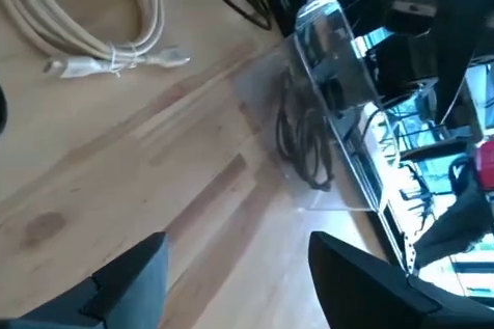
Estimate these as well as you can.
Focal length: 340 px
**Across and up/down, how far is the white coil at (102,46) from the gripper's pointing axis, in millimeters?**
left by 100 millimeters; up by 67 millimeters

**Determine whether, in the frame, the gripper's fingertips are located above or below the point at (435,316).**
above

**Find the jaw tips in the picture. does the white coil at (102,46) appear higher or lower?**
higher

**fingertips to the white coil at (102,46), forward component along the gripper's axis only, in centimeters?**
approx. 19.6 centimeters

